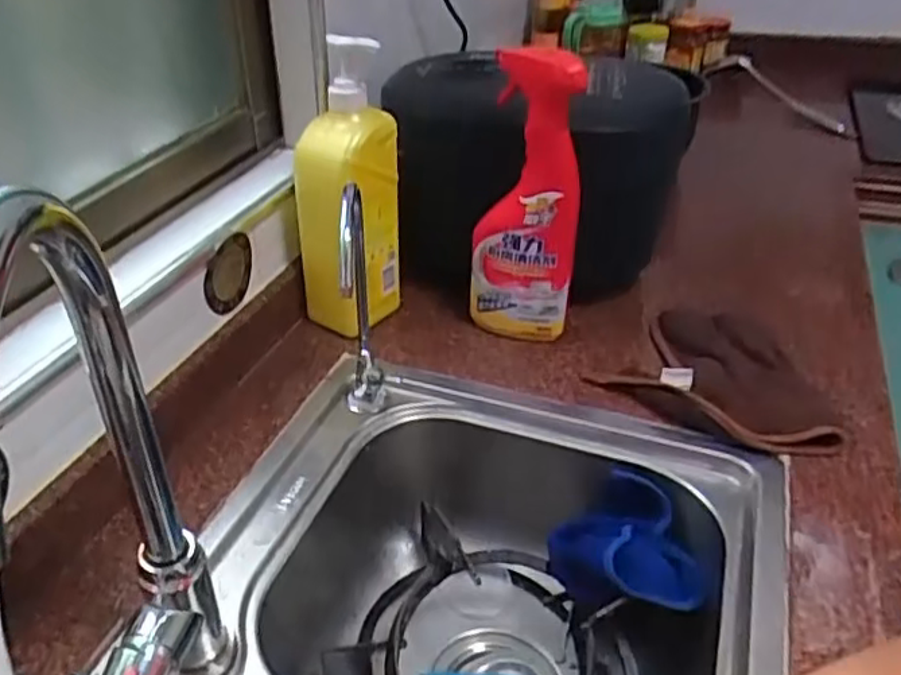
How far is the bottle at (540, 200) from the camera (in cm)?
69.9
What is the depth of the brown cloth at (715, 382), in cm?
67.4
